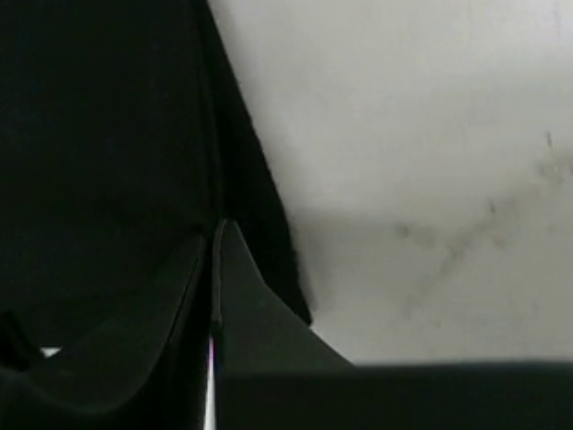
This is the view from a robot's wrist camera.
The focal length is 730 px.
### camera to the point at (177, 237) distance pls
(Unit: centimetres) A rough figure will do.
Maybe 19 cm.

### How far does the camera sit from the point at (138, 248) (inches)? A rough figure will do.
Looks like 8 in.

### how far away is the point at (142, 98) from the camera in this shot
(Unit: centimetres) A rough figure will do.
Close to 18 cm.

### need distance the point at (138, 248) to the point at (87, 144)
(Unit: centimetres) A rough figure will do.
About 3 cm.

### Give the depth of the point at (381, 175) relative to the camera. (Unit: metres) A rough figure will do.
Its depth is about 0.16 m.

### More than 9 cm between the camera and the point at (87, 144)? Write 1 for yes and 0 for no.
1

